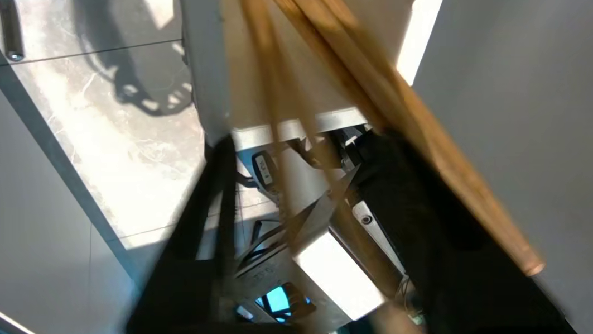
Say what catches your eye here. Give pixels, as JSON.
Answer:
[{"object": "light wooden chopsticks", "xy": [368, 96]}]

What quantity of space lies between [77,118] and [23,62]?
142 mm

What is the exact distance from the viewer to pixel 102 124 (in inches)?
29.21

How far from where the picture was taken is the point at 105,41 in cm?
62.7

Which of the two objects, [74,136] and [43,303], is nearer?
[43,303]

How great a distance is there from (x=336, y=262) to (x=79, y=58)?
0.59 meters

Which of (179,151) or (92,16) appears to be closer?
(92,16)

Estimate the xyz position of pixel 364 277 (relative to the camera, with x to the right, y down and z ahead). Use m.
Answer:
(0.073, 0.121, 0.397)

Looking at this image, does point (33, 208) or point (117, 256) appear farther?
point (117, 256)

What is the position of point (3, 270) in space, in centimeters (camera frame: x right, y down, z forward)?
(-38.3, 13.5, 44.6)

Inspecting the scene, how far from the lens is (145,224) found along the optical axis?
1.02 meters

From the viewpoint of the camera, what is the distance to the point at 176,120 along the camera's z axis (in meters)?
0.81

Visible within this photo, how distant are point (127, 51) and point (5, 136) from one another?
0.25 m

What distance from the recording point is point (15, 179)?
0.52 metres

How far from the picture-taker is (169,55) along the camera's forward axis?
69.0cm

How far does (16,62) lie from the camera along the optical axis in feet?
1.96

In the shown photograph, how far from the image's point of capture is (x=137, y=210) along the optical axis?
3.176 feet
